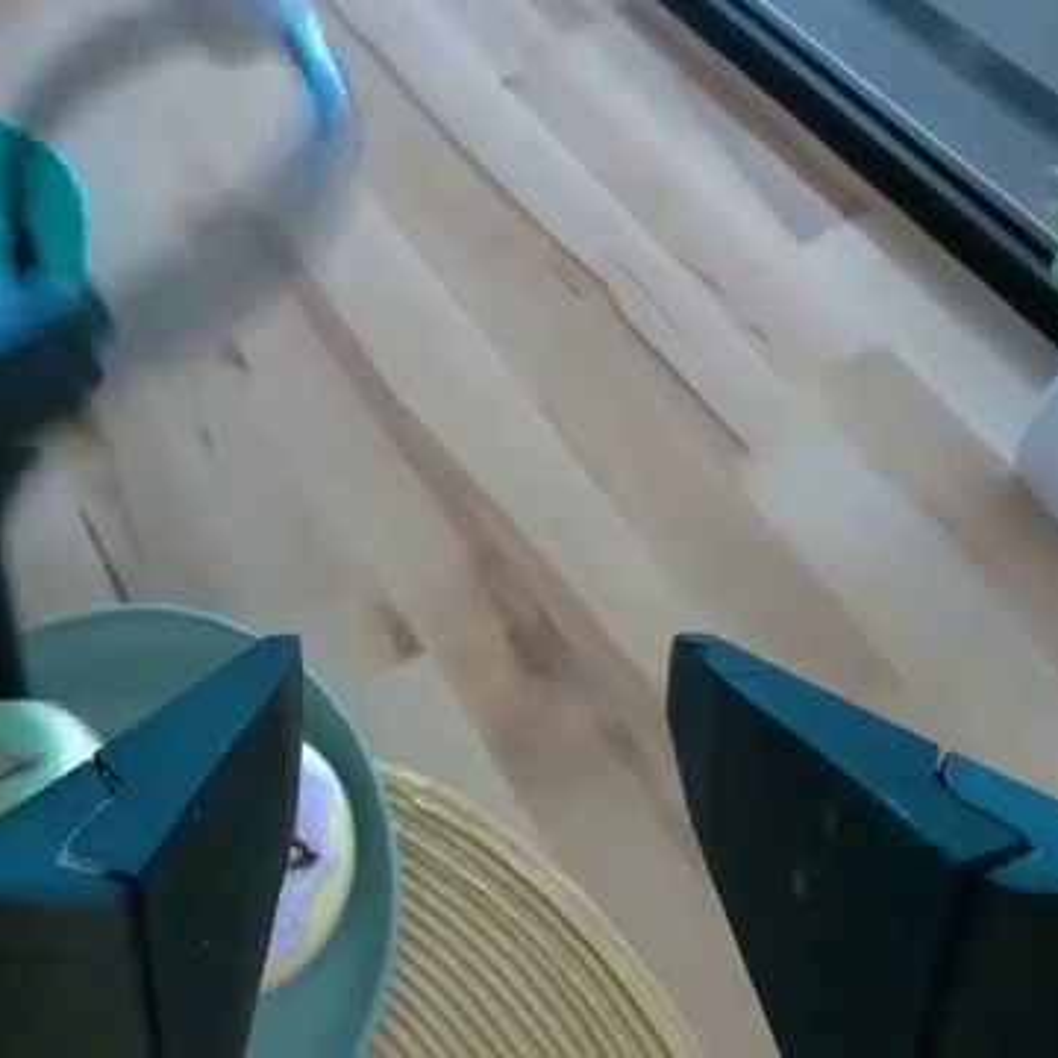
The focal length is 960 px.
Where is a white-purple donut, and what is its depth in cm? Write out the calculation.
Location: (318, 871)
Endpoints: (301, 968), (334, 774)
Span in the image = √((334 − 301)² + (968 − 774)²) = 197 px
True span ≈ 5.5 cm
Depth = focal length × true span ÷ span in the image = 960 × 5.5 ÷ 197 = 26.8 cm
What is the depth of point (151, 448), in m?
0.39
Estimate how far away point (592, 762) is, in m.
0.31
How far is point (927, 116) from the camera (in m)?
0.41
